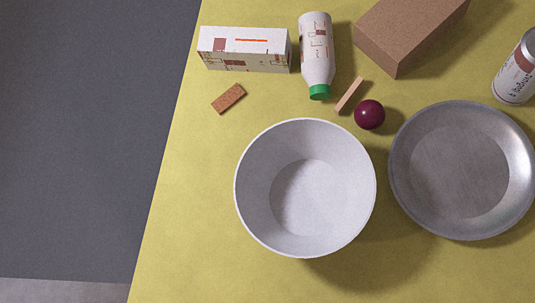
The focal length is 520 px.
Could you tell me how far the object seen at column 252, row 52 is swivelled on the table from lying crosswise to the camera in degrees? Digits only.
7
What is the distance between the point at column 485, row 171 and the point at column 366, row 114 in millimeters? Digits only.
174
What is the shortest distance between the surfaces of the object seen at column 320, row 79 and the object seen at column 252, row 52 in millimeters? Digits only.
12
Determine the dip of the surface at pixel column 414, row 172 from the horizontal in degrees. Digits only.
0
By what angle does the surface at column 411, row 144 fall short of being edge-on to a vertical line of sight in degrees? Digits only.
63
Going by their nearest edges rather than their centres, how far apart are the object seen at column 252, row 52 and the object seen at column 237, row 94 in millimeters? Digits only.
20
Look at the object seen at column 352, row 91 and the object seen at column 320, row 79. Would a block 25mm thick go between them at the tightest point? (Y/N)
N
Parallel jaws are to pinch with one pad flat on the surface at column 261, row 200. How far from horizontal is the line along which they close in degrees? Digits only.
27
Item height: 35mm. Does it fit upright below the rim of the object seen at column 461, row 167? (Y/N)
N
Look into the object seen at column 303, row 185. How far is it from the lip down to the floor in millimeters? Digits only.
77
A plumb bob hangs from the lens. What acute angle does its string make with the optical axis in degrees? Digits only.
17
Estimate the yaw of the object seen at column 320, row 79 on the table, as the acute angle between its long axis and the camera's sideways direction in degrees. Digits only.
88
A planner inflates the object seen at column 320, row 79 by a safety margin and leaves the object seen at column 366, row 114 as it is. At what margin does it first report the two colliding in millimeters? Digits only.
38
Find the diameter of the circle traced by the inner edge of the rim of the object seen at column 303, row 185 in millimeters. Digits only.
170
